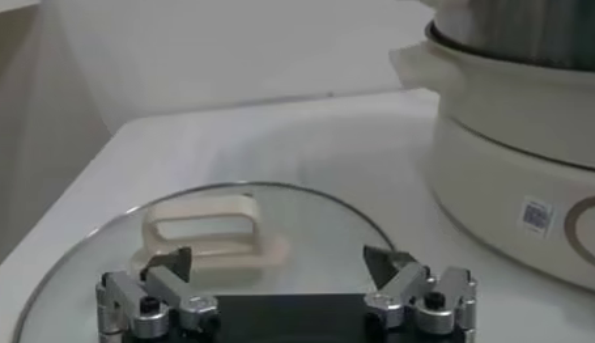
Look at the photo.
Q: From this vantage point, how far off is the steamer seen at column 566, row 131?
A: 25.9cm
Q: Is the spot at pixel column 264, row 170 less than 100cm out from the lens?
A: yes
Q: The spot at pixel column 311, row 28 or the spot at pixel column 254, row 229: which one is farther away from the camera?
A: the spot at pixel column 311, row 28
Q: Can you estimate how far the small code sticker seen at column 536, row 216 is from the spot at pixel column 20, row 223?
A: 83.9cm
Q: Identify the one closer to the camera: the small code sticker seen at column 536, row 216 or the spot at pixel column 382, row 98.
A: the small code sticker seen at column 536, row 216
